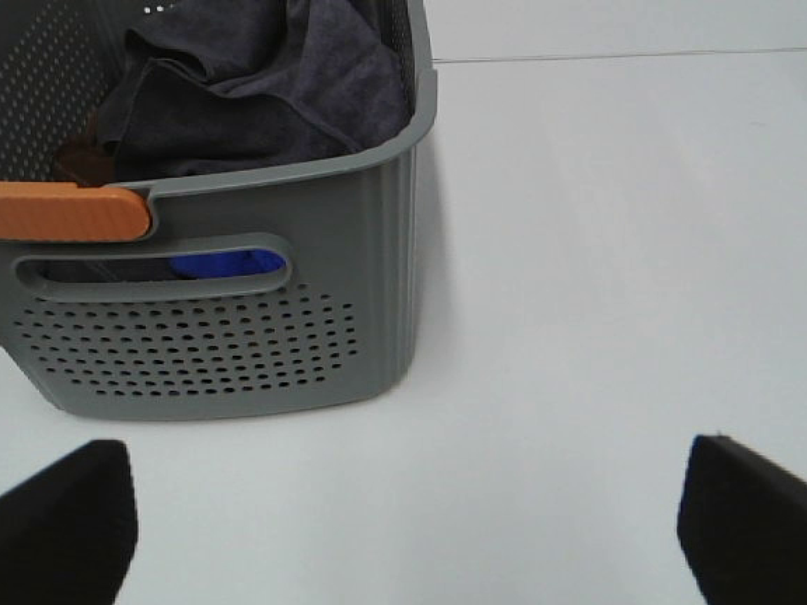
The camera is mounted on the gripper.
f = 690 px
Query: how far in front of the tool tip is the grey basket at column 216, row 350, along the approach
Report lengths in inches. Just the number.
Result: 9.0
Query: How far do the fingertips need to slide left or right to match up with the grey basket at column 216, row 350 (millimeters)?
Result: 97 to the left
